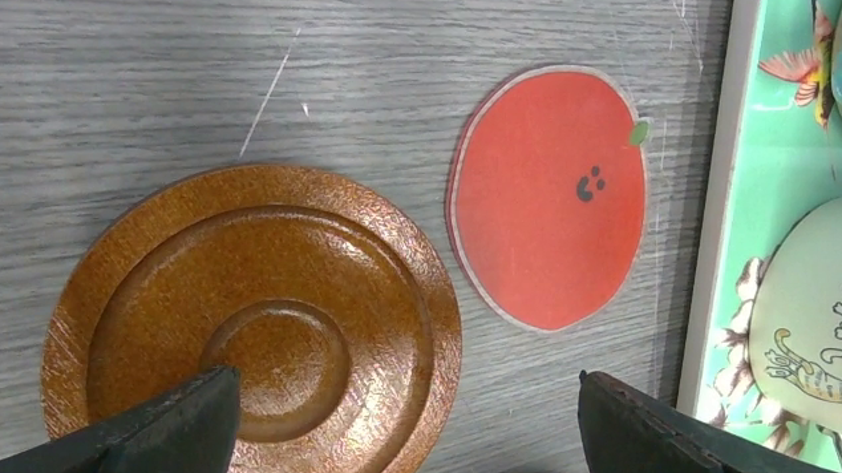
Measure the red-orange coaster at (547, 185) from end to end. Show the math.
Actual size ~ 8.6 cm
Edges: (546, 68), (546, 330)
Size in the image = 330 - 68 = 262 px
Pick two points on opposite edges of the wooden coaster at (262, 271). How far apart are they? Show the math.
Actual size ~ 10.7 cm
Edges: (105, 231), (414, 470)
Size in the image = sqrt((414 - 105)**2 + (470 - 231)**2) = 391 px
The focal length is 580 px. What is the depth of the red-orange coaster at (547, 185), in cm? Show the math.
Distance from the camera = focal length * actual size / size in the image = 580 * 8.6 / 262 = 19.0 cm
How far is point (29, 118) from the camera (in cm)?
12.3
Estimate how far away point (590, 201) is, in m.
0.195
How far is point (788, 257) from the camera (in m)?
0.236
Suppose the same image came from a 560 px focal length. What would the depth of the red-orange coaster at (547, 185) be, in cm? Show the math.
Distance from the camera = focal length * actual size / size in the image = 560 * 8.6 / 262 = 18.4 cm
